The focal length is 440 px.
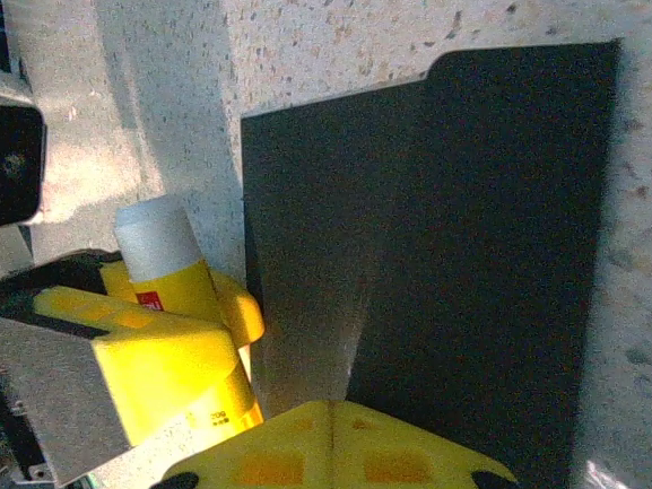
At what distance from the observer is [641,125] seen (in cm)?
7.3

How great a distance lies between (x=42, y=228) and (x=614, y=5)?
614 mm

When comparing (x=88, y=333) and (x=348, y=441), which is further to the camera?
(x=88, y=333)

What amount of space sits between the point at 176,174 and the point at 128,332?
0.111 metres

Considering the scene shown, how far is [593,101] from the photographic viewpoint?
7.7 centimetres

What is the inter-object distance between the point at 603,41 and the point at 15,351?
0.160 metres

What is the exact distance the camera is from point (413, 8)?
105 mm

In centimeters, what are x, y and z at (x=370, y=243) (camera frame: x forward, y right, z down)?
(12.0, 1.2, 0.0)

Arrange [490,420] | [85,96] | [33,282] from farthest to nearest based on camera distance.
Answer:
[85,96] > [33,282] > [490,420]

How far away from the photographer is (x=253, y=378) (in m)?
0.180

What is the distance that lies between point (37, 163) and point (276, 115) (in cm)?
9.0

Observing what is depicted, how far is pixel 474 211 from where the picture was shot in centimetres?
9.5

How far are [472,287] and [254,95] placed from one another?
105 millimetres

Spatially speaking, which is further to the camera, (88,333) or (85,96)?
(85,96)

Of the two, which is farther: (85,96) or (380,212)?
(85,96)

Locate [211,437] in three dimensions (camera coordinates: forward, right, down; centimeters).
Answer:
(14.8, -3.9, 6.6)

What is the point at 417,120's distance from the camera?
104 millimetres

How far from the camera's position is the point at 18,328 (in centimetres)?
12.3

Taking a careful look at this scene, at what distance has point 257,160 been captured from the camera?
0.527 ft

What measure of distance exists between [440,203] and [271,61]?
8.3 cm

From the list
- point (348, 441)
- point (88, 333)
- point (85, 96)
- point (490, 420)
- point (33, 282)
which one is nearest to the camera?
point (348, 441)

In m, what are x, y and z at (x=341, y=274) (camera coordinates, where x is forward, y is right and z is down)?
(0.130, 0.005, 0.009)

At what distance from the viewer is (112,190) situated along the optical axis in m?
0.300
